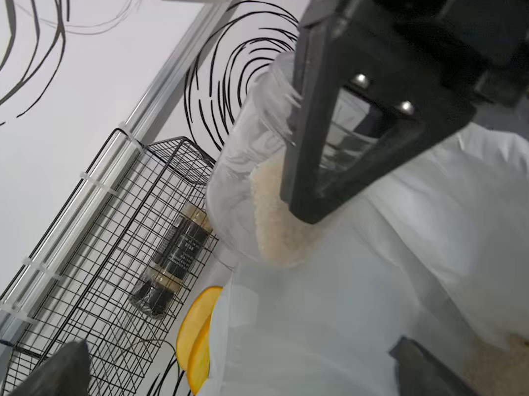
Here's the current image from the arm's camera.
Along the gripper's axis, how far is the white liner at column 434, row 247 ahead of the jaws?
approximately 0.153 meters
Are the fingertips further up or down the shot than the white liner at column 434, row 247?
down
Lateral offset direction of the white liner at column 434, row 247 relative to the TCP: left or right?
right
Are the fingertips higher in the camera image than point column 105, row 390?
yes
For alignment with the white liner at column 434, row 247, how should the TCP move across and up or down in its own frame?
right: 0.163 meters, down: 0.094 meters
